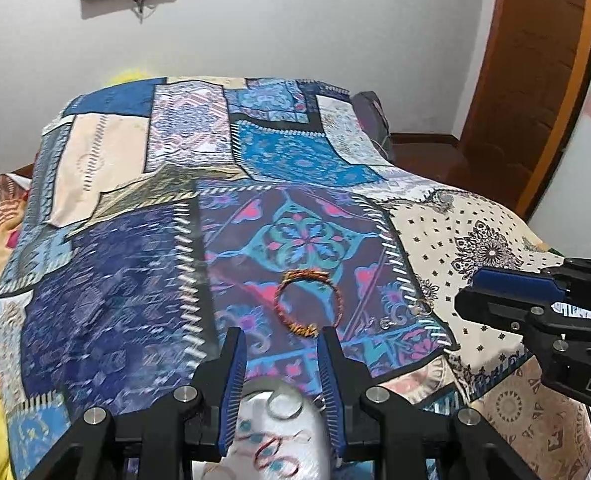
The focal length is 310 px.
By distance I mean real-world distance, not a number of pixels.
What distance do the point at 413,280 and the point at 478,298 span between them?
162 mm

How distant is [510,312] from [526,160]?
6.207 ft

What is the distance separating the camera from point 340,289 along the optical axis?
0.866ft

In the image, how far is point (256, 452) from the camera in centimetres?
13.4

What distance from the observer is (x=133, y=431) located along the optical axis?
60 mm

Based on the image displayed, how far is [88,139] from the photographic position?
1.521 ft

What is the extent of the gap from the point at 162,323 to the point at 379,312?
0.605ft

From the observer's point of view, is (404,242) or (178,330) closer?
(178,330)

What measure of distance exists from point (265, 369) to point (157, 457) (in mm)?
157

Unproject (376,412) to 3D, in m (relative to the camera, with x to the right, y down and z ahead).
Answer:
(0.022, 0.045, 0.070)

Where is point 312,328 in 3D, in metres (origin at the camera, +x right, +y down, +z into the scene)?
(0.014, 0.069, 0.232)

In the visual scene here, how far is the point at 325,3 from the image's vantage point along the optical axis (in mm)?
1145

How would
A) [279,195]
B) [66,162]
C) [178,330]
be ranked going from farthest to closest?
[66,162] > [279,195] > [178,330]

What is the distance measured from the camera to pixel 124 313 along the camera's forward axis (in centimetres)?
21.1

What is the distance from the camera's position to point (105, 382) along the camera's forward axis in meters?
0.17

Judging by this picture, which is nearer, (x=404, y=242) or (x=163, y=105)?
(x=404, y=242)

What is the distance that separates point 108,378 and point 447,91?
2.28m

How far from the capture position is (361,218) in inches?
12.87

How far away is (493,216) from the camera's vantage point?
13.75 inches

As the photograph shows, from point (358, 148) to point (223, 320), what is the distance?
575 mm

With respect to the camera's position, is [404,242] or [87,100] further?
[87,100]

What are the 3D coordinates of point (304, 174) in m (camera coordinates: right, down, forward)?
(0.016, -0.114, 0.529)

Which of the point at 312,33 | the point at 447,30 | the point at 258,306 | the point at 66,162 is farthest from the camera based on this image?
the point at 447,30
